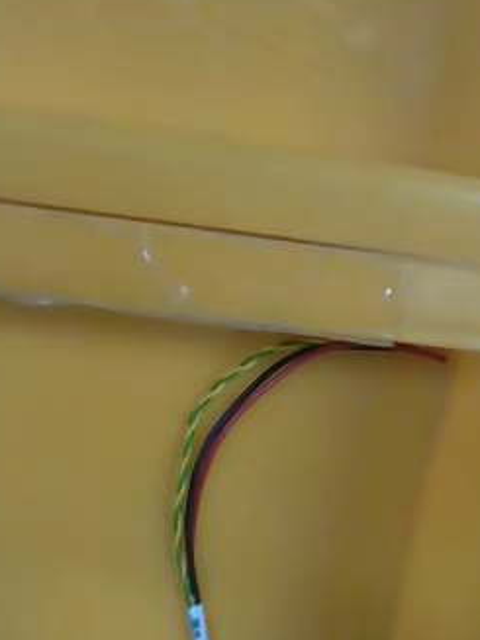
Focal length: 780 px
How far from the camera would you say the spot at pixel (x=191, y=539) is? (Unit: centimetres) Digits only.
20.9

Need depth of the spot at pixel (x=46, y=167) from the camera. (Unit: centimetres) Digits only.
13.2

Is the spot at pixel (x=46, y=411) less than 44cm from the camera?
yep

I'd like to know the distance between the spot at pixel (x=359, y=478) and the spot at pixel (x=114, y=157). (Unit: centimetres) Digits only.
12.1

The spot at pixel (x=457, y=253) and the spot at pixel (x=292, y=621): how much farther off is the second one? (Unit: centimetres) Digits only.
7.6

